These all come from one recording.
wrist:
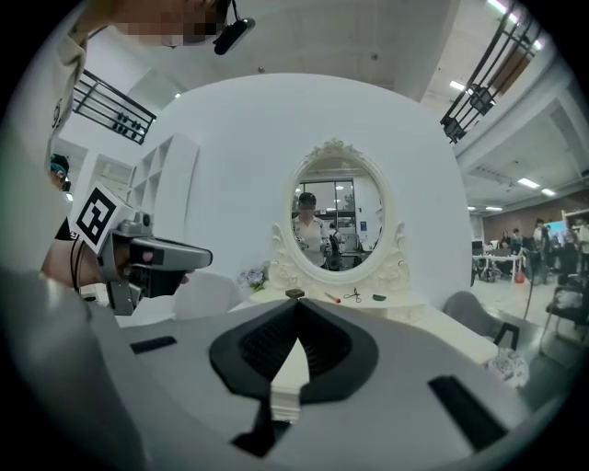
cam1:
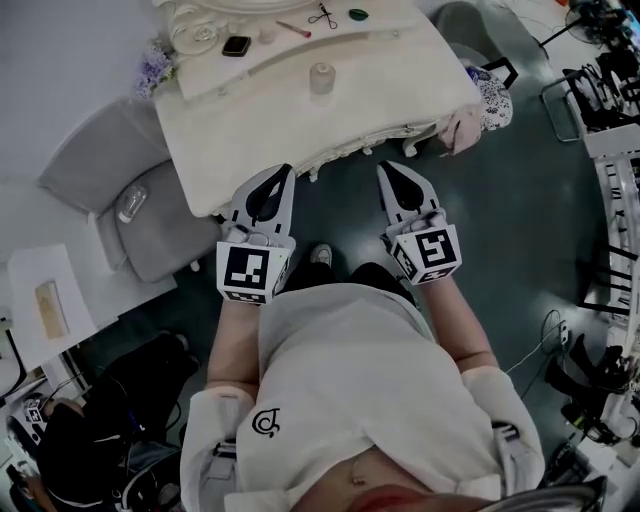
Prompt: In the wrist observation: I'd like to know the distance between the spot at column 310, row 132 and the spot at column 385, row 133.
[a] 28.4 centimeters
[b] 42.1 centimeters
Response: b

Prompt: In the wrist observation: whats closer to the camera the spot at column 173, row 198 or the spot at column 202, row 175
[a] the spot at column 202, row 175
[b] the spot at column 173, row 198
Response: b

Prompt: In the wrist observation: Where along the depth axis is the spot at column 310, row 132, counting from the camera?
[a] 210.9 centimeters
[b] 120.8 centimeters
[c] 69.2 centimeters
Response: c

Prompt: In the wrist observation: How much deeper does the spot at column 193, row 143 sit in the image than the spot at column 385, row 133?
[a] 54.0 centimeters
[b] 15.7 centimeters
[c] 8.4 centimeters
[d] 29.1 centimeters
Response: d

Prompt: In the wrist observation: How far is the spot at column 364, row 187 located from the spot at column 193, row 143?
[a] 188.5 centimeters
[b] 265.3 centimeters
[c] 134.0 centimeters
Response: c

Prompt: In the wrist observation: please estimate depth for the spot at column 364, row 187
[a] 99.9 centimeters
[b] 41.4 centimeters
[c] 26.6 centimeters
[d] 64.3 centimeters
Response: d

